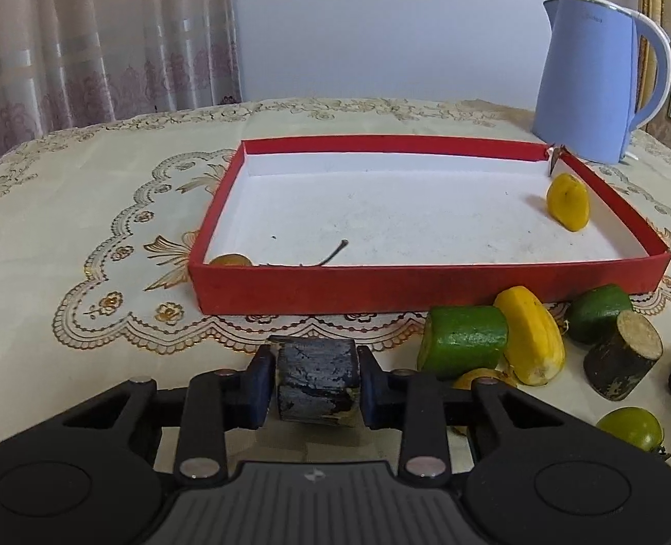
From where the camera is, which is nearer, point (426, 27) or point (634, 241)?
point (634, 241)

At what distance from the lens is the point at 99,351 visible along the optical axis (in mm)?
177

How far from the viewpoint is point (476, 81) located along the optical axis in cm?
101.6

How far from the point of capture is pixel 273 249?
0.816 feet

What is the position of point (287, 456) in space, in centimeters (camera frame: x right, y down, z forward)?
(-1.8, 7.3, 14.0)

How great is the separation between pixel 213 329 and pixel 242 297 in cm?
2.4

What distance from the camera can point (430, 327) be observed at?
0.531 feet

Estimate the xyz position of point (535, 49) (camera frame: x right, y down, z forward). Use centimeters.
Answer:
(60.4, -65.2, 88.8)

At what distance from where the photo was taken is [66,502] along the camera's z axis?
4.3 centimetres

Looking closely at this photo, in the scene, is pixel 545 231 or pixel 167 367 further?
pixel 545 231

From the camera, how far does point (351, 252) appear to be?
246 millimetres

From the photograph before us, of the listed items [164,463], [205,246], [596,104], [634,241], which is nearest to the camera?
[164,463]

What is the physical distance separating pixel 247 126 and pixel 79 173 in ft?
0.727

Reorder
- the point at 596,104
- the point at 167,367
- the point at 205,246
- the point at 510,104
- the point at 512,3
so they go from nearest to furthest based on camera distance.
the point at 167,367 < the point at 205,246 < the point at 596,104 < the point at 512,3 < the point at 510,104

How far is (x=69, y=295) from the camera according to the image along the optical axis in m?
0.210

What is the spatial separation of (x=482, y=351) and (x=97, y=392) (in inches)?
7.11

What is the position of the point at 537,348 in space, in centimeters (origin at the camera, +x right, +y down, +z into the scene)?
(9.4, 3.5, 15.9)

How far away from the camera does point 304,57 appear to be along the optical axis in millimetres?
1114

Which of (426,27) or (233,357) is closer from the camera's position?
(233,357)

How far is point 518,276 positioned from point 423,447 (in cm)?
14.6

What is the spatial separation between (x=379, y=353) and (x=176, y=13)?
120.4 centimetres

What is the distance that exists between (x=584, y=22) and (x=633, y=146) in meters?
0.297

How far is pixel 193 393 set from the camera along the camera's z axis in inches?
3.32
